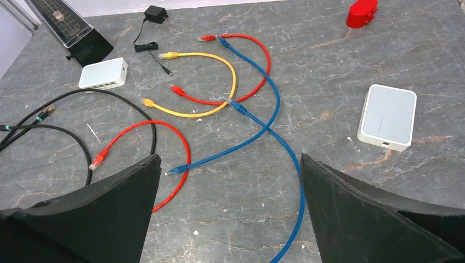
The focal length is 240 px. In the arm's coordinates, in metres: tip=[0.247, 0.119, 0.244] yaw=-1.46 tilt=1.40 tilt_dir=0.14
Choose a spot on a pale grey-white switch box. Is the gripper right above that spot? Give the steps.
Pale grey-white switch box: pixel (388, 113)
Going straight down, the gripper lands at: (261, 220)
Offset right in the image ≈ 0.213 m
Offset up in the image ≈ 0.150 m
Image right, in the arm's axes = (cos(yaw), sin(yaw)) = (cos(-1.46), sin(-1.46)) = (0.111, -0.994)
Image up, in the arm's axes = (-sin(yaw), cos(yaw)) = (0.994, 0.111)
Move = offset right * image right + offset up * image up = 0.213 * (0.111, -0.994) + 0.150 * (0.994, 0.111) = (0.173, -0.195) m
New position = tip + move = (0.247, 0.119) + (0.173, -0.195) = (0.420, -0.076) m
Length of the move = sqrt(0.173^2 + (-0.195)^2) = 0.261 m
Lined up (within 0.02 m)? 0.261 >= 0.02, so no
